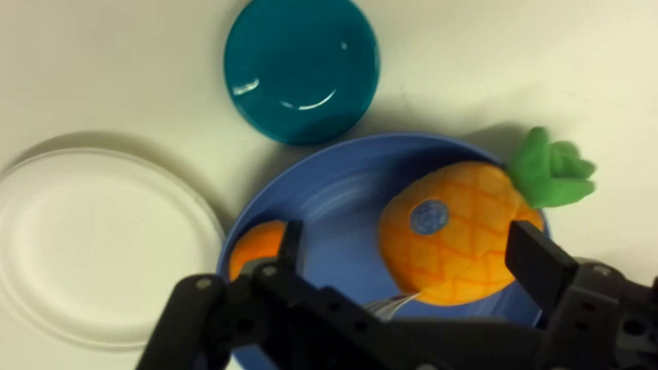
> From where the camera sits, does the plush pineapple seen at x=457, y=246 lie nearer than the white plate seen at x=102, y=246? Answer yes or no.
Yes
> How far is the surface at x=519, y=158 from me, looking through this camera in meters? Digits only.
0.250
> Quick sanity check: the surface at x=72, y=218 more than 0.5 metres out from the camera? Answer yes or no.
No
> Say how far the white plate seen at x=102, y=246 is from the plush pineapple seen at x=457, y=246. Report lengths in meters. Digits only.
0.254
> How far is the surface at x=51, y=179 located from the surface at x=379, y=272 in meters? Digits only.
0.250
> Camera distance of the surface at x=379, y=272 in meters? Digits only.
0.312
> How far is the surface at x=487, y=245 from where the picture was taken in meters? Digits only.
0.228
